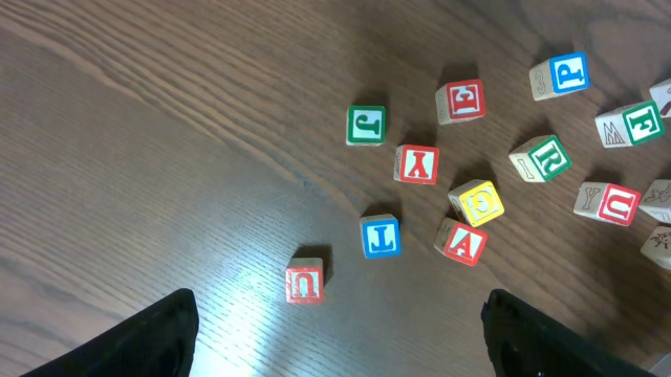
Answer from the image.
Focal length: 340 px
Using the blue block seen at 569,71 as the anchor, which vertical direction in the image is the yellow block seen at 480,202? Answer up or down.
Down.
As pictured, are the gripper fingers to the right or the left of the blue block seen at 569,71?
Left.
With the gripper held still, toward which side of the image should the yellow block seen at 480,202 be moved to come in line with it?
Left.
